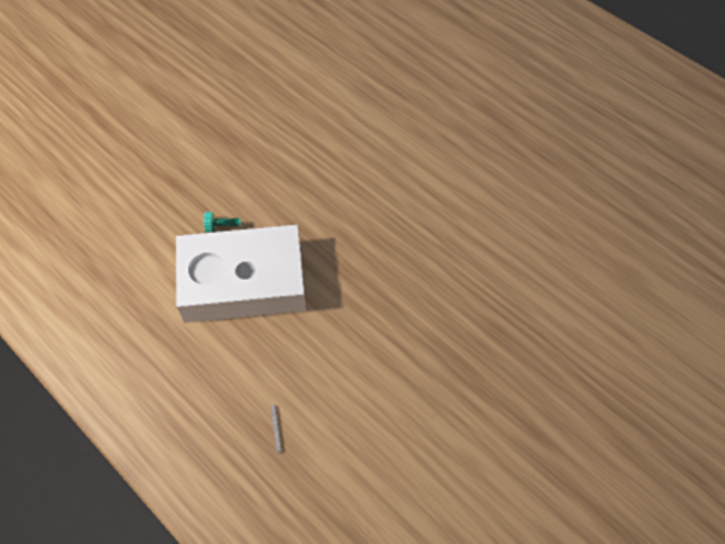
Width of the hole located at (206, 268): 1.2 inches
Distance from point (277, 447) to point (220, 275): 5.7 inches
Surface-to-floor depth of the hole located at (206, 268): 0.2 inches
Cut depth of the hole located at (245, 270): 0.5 inches
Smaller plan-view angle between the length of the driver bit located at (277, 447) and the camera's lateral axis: 79°
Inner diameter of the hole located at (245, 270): 0.7 inches
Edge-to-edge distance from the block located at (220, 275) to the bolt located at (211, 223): 0.6 inches
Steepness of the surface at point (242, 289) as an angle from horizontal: 0°
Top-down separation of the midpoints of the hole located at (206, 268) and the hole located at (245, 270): 1.3 inches
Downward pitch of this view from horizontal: 62°
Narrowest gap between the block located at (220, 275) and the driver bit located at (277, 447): 3.1 inches
